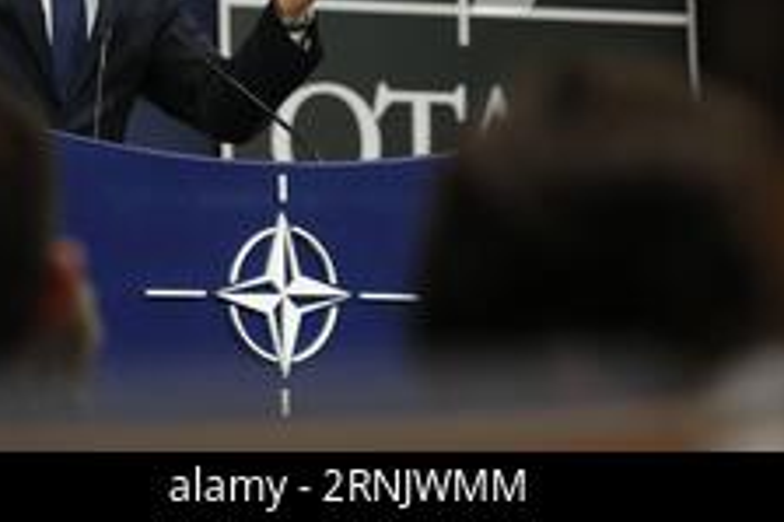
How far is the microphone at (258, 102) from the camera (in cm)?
1051.6
